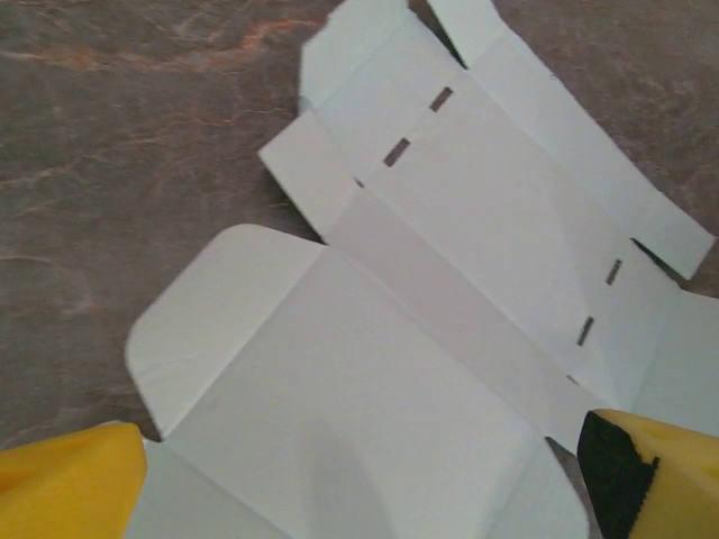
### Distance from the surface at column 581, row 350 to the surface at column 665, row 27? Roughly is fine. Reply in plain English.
26 cm

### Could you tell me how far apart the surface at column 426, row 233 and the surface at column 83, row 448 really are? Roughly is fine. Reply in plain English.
About 17 cm.

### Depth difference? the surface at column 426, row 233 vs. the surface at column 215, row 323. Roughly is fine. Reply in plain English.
Around 4 cm, I think.

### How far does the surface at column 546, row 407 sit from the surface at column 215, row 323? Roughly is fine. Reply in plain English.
It's about 17 cm.

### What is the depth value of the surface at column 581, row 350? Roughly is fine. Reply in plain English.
That's 24 cm.

